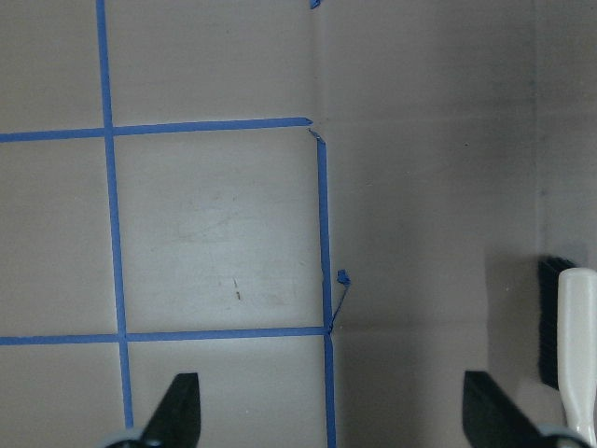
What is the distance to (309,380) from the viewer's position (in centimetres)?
50.2

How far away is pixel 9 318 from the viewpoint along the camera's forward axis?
50.6cm

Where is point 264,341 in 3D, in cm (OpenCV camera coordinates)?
(-4.2, 13.3, 50.0)

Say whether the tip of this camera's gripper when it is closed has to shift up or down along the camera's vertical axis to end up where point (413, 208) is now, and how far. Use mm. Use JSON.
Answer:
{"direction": "up", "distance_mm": 77}

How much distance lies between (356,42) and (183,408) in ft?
1.46

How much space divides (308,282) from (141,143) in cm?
24.6

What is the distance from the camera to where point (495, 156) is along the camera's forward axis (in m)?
0.48

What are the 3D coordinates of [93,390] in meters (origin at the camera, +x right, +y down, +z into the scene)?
(-0.245, 0.195, 0.510)

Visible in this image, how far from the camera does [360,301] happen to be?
49.5cm

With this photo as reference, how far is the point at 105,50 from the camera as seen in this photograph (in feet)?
1.59

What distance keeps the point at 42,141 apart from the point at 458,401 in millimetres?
563

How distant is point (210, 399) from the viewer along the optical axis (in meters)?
0.51

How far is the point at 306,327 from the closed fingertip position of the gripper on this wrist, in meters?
0.34

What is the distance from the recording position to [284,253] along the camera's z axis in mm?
493

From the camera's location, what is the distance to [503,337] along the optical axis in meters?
0.49

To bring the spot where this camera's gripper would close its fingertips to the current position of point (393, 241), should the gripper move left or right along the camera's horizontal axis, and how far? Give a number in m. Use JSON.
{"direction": "right", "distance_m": 0.092}

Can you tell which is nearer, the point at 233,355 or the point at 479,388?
the point at 479,388

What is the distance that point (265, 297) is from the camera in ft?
1.63

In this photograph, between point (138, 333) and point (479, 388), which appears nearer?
point (479, 388)

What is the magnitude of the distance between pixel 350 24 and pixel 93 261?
39.4cm

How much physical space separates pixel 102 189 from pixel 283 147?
21.2 centimetres

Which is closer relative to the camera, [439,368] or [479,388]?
[479,388]

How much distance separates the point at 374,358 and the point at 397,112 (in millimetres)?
281

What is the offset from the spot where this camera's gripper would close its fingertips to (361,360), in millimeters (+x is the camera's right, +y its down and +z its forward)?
(57, 98, 339)

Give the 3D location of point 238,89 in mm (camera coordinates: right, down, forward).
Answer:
(-70, -152, 483)
